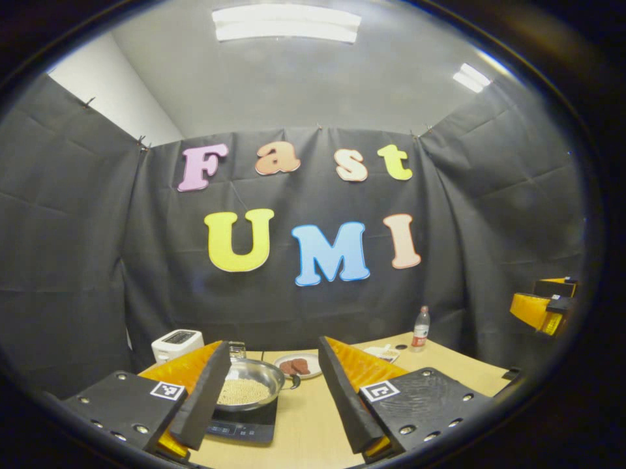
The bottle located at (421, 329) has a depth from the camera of 69.8 cm.
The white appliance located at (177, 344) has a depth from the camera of 50.8 cm.
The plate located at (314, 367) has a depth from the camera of 66.7 cm.
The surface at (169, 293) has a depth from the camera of 83.2 cm.
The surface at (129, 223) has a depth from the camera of 83.6 cm.
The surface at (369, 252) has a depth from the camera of 103.4 cm.
